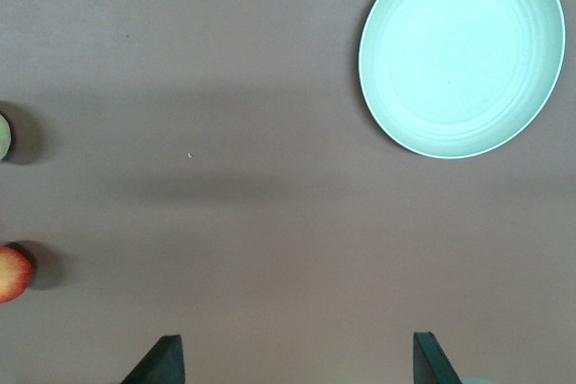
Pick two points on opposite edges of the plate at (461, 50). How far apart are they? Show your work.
True size ≈ 22.6 cm
Edge pixels: (358, 56), (563, 56)
Size in pixels = 563 - 358 = 205 px
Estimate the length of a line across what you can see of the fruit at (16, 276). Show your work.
True size ≈ 6.1 cm
Edge pixels: (16, 250), (16, 297)
Size in pixels = 297 - 250 = 47 px
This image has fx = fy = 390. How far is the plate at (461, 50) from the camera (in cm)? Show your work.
Distance from the camera = focal length × true size / size in pixels = 390 × 22.6 / 205 = 43.0 cm
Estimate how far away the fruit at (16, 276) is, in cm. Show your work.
Distance from the camera = focal length × true size / size in pixels = 390 × 6.1 / 47 = 50.6 cm
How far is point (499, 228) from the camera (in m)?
0.522
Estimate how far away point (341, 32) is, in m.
0.435
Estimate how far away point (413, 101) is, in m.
0.460
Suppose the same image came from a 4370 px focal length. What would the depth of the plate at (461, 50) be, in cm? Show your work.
Distance from the camera = focal length × true size / size in pixels = 4370 × 22.6 / 205 = 481.8 cm
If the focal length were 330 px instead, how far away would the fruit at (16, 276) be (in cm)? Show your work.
Distance from the camera = focal length × true size / size in pixels = 330 × 6.1 / 47 = 42.8 cm
